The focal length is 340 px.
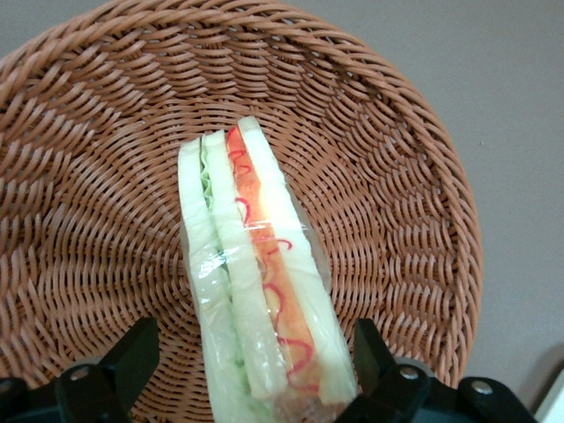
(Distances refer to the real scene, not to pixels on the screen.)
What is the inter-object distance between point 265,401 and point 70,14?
0.807 feet

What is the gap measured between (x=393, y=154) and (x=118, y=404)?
0.578 feet

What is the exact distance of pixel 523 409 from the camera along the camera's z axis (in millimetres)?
90

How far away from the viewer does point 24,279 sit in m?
0.197

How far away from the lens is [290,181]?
0.217 meters

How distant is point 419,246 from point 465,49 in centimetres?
15.2

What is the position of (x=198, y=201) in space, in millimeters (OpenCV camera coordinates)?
(-40, -7, 160)

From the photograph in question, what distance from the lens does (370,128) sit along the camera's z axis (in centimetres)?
19.9

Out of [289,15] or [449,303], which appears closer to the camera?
[289,15]

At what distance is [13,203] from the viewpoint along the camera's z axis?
0.607ft

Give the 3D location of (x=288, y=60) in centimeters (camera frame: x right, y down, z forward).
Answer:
(0.2, -8.6, 18.7)

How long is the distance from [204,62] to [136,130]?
0.058 m

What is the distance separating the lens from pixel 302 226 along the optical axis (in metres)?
0.148

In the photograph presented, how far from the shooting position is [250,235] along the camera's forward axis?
14.3 centimetres

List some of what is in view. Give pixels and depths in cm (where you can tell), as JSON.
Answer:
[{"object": "reddish-brown wicker basket", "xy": [79, 203], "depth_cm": 20.3}, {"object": "clear-wrapped sandwich", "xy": [256, 292]}]

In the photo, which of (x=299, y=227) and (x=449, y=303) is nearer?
(x=299, y=227)

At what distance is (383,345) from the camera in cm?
12.4

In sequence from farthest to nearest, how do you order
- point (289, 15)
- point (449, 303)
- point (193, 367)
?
1. point (193, 367)
2. point (449, 303)
3. point (289, 15)
